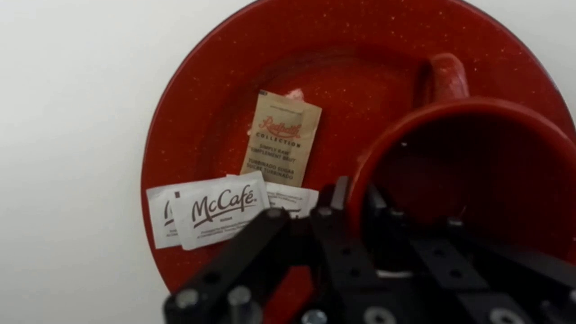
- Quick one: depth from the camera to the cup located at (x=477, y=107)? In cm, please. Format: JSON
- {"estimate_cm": 12}
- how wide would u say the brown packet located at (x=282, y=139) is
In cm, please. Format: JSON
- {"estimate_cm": 4}
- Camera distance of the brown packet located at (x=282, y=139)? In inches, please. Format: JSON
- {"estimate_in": 9}
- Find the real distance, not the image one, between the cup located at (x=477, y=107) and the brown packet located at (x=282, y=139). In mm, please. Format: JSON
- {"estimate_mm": 122}
